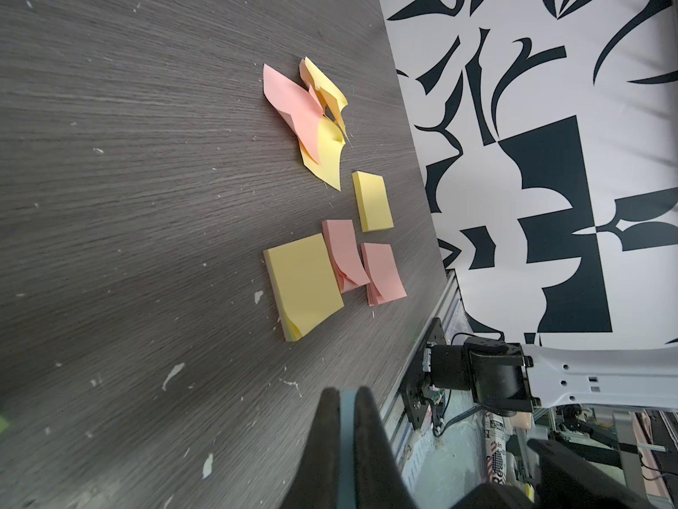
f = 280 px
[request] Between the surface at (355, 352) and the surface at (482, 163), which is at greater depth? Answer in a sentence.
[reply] Of the surface at (355, 352) and the surface at (482, 163), the more remote from the camera is the surface at (482, 163).
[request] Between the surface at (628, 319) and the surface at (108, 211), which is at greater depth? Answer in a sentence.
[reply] Of the surface at (628, 319) and the surface at (108, 211), the more remote from the camera is the surface at (628, 319).
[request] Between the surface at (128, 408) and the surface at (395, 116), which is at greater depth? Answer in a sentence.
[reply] Of the surface at (128, 408) and the surface at (395, 116), the more remote from the camera is the surface at (395, 116).
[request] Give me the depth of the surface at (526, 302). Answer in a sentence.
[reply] The range from the camera to the surface at (526, 302) is 671 mm.
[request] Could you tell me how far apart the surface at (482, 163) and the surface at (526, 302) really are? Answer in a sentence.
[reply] The distance from the surface at (482, 163) to the surface at (526, 302) is 322 mm.
